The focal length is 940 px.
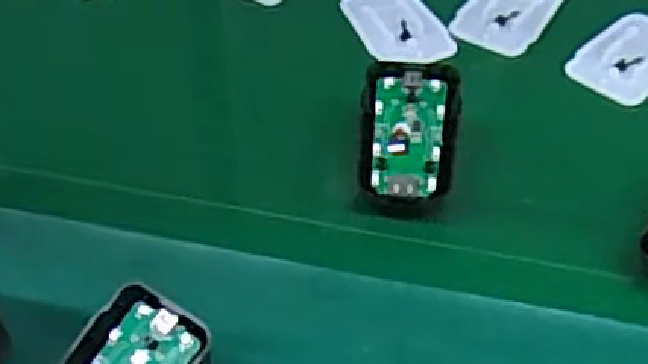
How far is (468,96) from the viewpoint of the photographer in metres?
0.494

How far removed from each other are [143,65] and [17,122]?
15.1 centimetres

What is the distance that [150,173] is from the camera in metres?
0.983

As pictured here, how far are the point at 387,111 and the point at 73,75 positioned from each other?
1.769ft

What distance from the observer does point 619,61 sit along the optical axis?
0.503 m

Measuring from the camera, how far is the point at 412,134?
0.431 meters

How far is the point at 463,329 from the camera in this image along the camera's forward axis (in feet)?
1.229

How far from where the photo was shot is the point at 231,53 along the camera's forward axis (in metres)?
1.027

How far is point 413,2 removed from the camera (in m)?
0.539

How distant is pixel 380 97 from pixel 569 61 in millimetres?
126

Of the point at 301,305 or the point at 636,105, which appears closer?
the point at 301,305

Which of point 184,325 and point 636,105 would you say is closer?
point 184,325

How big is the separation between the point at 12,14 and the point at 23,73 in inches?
2.10

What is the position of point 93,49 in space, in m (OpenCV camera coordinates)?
(-0.223, -0.128, 0.911)

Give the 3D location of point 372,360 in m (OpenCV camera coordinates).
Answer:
(0.019, 0.071, 0.368)

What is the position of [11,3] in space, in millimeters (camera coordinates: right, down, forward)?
(-276, -157, 832)

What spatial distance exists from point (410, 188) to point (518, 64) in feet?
0.411

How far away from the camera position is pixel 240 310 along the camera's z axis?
0.389m

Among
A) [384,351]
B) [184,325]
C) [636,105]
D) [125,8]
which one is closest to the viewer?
[184,325]

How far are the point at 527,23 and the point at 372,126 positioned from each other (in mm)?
142

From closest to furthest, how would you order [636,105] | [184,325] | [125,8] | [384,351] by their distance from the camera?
[184,325], [384,351], [636,105], [125,8]

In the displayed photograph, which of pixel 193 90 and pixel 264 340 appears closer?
pixel 264 340

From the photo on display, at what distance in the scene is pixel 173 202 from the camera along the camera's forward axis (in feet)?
1.469
